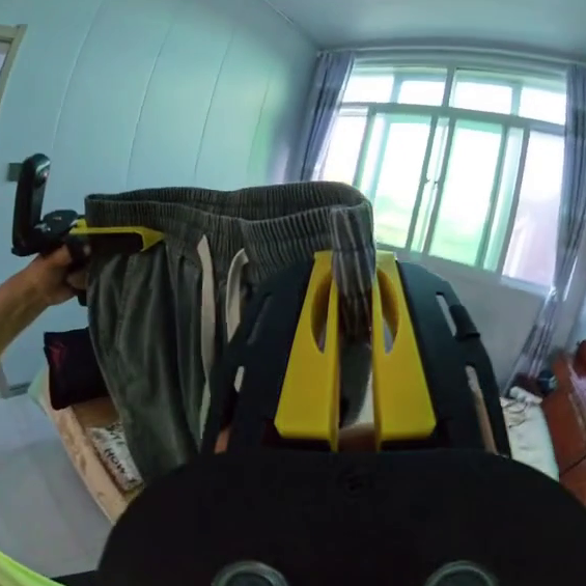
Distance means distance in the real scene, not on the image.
Q: Tell me the distance between pixel (499, 234) and pixel (447, 101). Round it. Don't use digits.
A: Five feet
Q: Would pixel (441, 82) be farther from the viewpoint than pixel (540, 293)? (Y/N)
A: Y
Q: Not the pixel distance, the real one: how far is pixel (511, 108) from pixel (540, 293)? Round it. Don't use digits.
A: Six feet
Q: Check whether the distance from the camera to pixel (190, 74) is below 3 feet. (Y/N)
A: N
Q: pixel (447, 101) or pixel (391, 91) nearer to camera
A: Pixel (447, 101)
